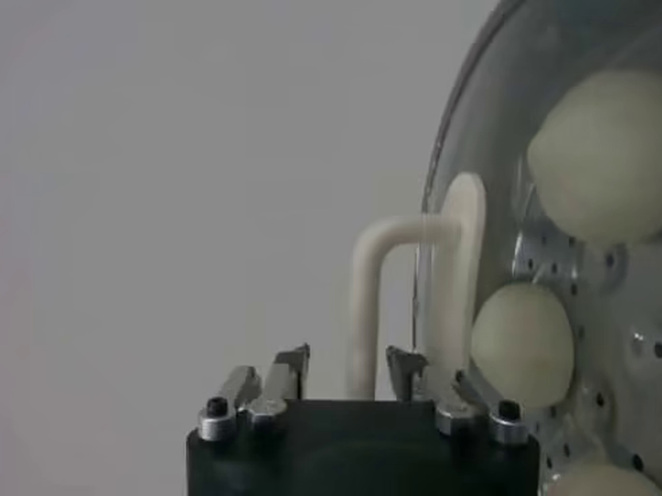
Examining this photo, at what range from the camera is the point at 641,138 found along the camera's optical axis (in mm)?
171

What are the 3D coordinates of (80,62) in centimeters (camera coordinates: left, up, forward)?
(26.4, 19.4, 46.7)

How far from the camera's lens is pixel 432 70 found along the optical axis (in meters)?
0.473

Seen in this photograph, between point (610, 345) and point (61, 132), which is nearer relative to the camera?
point (610, 345)

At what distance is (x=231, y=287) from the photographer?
0.511 m

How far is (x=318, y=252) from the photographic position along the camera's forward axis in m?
0.508

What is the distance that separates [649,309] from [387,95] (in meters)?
0.343

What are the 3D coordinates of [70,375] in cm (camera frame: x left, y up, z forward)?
(30.8, -15.1, 52.1)

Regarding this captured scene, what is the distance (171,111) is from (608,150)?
17.12 inches

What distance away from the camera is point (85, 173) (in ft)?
1.627

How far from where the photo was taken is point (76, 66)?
1.535ft

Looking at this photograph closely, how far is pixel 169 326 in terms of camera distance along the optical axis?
1.692 ft

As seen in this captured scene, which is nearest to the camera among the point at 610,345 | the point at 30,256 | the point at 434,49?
the point at 610,345

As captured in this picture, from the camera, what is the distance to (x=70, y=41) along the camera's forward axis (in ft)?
1.518

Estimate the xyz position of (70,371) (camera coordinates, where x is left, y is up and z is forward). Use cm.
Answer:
(30.8, -14.6, 52.1)

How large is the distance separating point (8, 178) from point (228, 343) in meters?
0.305

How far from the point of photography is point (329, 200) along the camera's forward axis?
502 millimetres

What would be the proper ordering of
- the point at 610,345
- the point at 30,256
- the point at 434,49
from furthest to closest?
the point at 30,256 → the point at 434,49 → the point at 610,345

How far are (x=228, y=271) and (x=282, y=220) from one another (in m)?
0.085

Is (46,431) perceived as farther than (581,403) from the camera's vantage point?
Yes

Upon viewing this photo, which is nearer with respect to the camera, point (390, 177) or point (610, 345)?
point (610, 345)

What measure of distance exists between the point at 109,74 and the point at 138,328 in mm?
280

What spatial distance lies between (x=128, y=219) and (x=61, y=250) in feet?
0.288
